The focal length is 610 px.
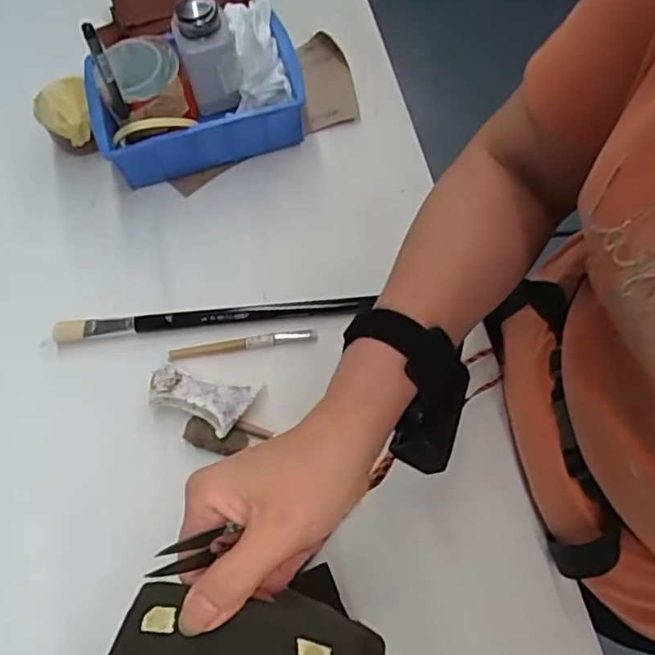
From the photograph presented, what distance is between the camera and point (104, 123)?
573mm

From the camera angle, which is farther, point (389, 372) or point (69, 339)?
point (69, 339)

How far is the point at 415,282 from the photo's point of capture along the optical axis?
35.9 cm

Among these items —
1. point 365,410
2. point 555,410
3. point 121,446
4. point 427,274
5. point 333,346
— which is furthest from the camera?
point 121,446

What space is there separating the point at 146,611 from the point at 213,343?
287 mm

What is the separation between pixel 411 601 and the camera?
454 millimetres

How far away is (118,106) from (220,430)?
0.304m

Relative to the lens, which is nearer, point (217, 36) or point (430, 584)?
point (430, 584)

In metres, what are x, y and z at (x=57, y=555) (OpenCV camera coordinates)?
(-0.340, 0.286, 0.771)

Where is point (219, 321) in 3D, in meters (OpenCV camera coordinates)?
(-0.096, -0.006, 0.542)

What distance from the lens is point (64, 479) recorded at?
0.774 m

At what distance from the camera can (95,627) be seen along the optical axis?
2.546 feet

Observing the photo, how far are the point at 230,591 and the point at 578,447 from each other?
0.229m

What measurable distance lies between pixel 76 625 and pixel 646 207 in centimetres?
80.5

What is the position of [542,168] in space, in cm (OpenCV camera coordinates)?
(12.4, -9.2, 35.5)

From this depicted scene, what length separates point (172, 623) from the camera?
27.7 cm

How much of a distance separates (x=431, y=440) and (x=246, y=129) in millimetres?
365

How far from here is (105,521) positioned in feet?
2.574

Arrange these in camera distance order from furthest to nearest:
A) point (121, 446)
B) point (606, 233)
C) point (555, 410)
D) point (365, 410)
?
point (121, 446) > point (555, 410) > point (365, 410) > point (606, 233)

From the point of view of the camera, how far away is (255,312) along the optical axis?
21.41 inches

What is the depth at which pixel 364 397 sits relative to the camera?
31.0 cm

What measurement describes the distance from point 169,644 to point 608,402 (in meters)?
0.243

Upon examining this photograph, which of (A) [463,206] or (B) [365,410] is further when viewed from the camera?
(A) [463,206]
